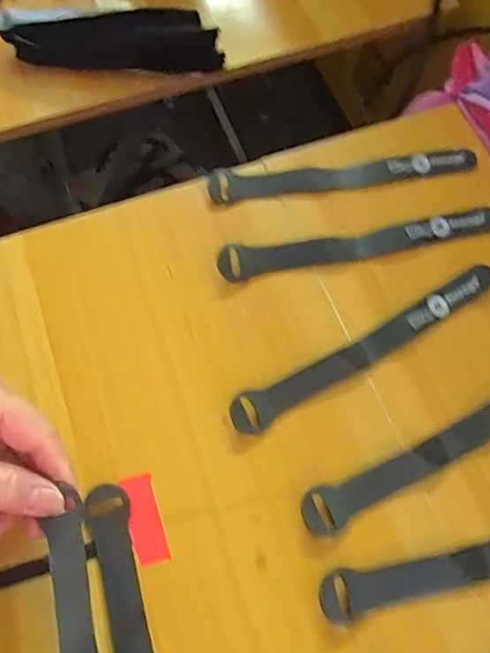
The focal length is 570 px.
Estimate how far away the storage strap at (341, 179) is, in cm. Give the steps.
Opposite edges: (207, 190), (476, 164)
Actual size: about 19.8 cm
Apparent size = sqrt((476 - 207)^2 + (190 - 164)^2) = 270 px
Distance from the camera = focal length * actual size / apparent size = 570 * 19.8 / 270 = 41.8 cm
